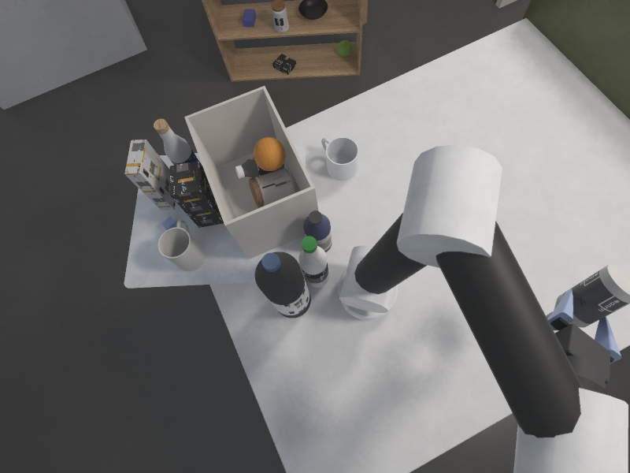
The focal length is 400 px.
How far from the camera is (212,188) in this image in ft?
2.764

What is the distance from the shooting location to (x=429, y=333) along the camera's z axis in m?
0.916

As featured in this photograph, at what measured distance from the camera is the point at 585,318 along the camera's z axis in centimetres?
62.6

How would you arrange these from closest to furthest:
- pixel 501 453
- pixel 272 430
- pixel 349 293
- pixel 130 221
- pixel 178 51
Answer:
pixel 349 293, pixel 272 430, pixel 501 453, pixel 130 221, pixel 178 51

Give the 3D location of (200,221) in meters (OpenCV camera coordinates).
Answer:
(-0.294, -0.039, 1.020)

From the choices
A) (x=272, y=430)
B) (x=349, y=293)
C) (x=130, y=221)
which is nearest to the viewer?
(x=349, y=293)

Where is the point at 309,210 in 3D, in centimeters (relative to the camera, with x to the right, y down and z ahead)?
(-1.3, -6.0, 90.4)

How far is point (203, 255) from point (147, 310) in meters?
0.774

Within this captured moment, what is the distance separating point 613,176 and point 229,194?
100.5 centimetres

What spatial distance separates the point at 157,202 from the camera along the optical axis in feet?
3.408

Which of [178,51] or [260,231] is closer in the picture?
[260,231]

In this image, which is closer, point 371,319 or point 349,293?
point 349,293

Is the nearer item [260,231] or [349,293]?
[349,293]

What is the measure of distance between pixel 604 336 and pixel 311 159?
0.769m

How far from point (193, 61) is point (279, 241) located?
5.089 feet

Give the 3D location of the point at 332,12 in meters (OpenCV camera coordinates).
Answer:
(0.080, -1.010, 1.792)

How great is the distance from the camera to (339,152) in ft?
3.584

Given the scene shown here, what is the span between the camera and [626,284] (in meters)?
0.590

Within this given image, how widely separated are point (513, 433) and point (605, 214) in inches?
32.50

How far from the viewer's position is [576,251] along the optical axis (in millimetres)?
961

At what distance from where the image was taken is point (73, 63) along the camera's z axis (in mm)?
2027

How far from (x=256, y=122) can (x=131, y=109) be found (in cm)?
130.3

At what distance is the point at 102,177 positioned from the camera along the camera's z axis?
6.139 ft
